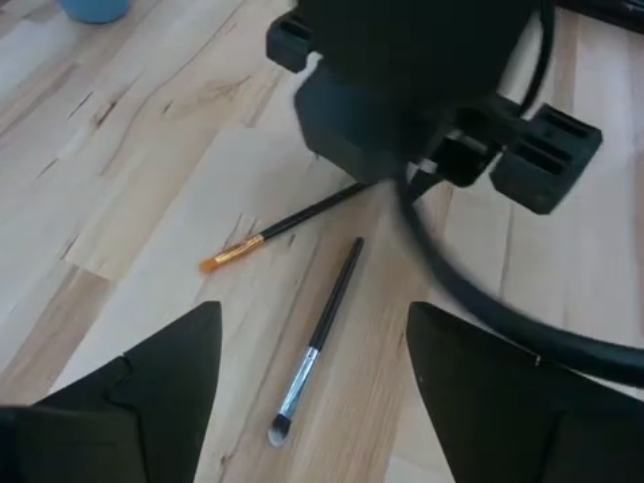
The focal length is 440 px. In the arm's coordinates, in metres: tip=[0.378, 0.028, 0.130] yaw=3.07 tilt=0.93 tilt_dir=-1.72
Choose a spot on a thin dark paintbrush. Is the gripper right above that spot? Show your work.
Thin dark paintbrush: at (283, 421)
Where the gripper would land: (277, 427)
Error right in the image ≈ 0.003 m
Error up in the image ≈ 0.002 m
Image right, in the arm's axes = (cos(yaw), sin(yaw)) = (cos(3.07), sin(3.07)) = (-0.997, 0.072)
Image up, in the arm's axes = (-sin(yaw), cos(yaw)) = (-0.072, -0.997)
Move = error right * image right + error up * image up = 0.003 * (-0.997, 0.072) + 0.002 * (-0.072, -0.997) = (-0.003, -0.002) m
Target = tip + move = (0.378, 0.028) + (-0.003, -0.002) = (0.375, 0.026) m
Length of the move = sqrt((-0.003)^2 + (-0.002)^2) = 0.004 m
Lined up (within 0.02 m)? 0.004 < 0.02, so yes
